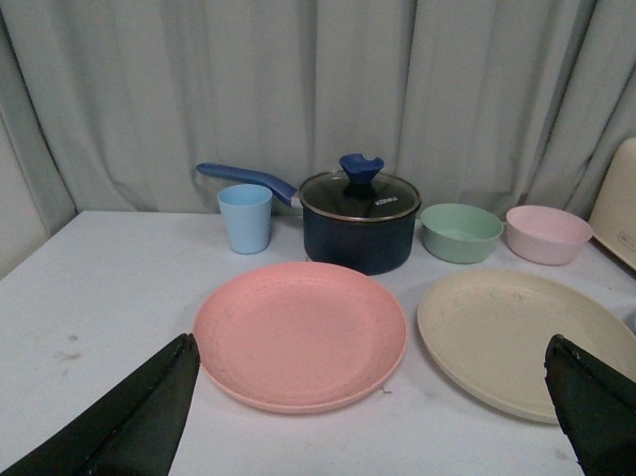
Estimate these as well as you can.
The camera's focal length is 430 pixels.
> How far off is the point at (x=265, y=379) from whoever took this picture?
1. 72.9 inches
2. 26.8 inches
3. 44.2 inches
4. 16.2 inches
4.
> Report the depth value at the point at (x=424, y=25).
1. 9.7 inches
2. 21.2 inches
2.
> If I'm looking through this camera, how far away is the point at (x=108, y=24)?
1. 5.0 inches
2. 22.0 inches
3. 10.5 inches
2.
